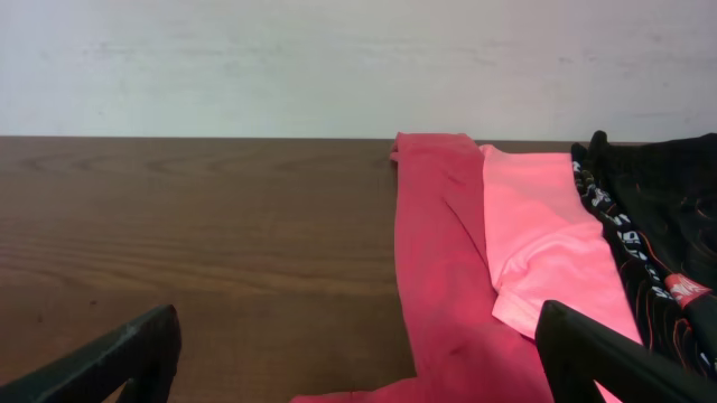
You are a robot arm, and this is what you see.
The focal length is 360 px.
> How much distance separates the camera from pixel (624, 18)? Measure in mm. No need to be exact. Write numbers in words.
five hundred millimetres
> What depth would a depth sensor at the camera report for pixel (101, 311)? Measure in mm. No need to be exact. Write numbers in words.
three hundred two millimetres
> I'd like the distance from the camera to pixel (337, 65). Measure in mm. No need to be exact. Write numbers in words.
five hundred forty-nine millimetres
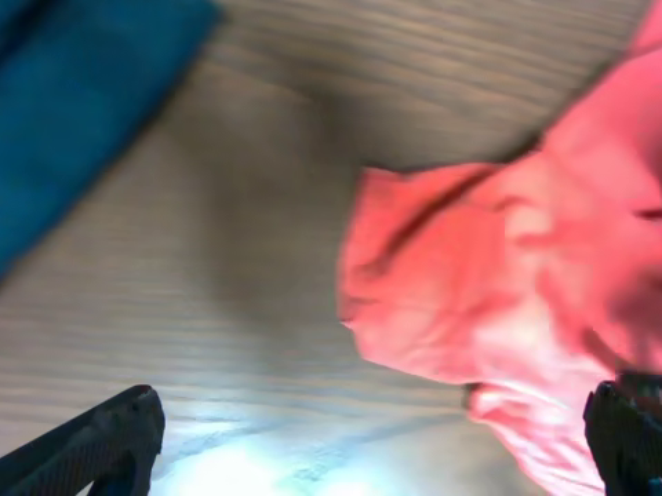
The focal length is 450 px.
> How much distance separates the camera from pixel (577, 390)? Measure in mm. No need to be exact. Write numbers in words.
two hundred forty-seven millimetres
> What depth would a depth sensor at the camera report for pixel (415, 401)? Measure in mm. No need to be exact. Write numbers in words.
two hundred fifty-two millimetres
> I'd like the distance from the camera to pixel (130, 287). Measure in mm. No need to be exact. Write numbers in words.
two hundred forty-four millimetres
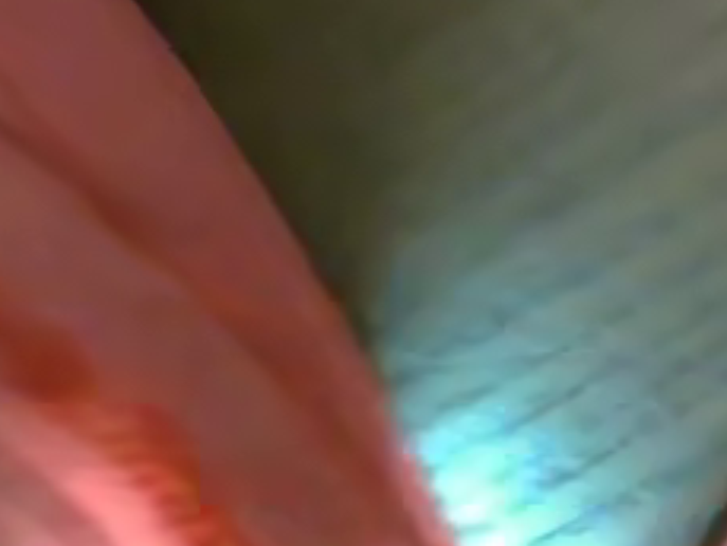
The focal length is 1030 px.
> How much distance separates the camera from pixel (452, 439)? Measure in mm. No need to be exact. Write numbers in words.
ninety-nine millimetres
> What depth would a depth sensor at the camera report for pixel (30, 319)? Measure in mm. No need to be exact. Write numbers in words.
eighty-five millimetres
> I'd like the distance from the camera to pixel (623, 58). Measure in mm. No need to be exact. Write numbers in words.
eighty-nine millimetres
